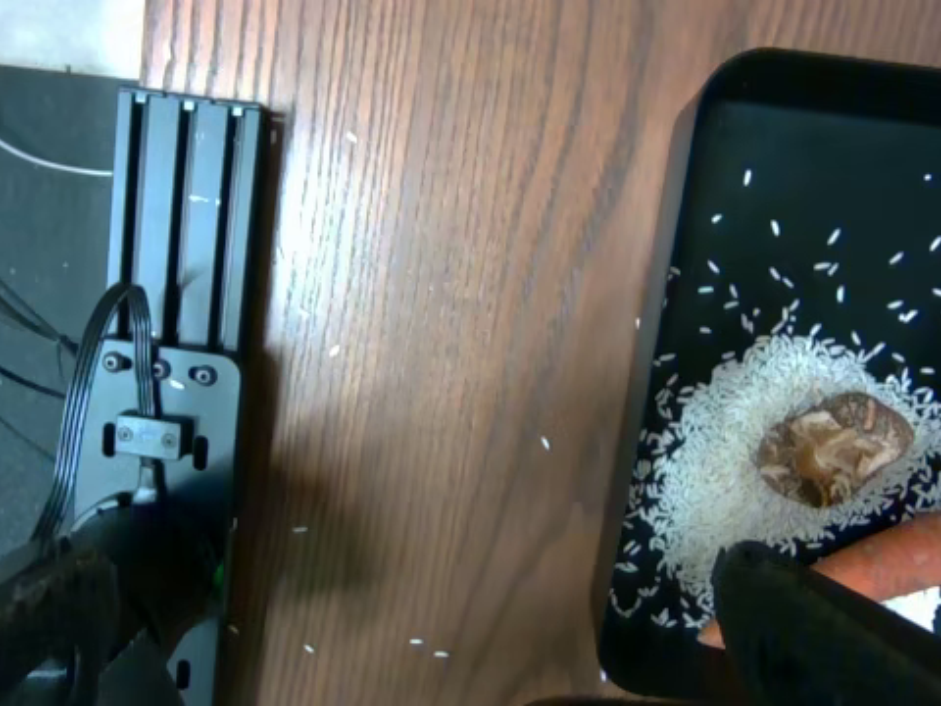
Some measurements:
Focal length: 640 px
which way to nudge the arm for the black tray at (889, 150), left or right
Right, no doubt.
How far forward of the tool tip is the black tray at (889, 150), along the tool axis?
Something like 21.0 centimeters.
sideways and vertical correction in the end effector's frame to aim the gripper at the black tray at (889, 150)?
The gripper should go 20.2 centimeters to the right and 3.2 centimeters up.
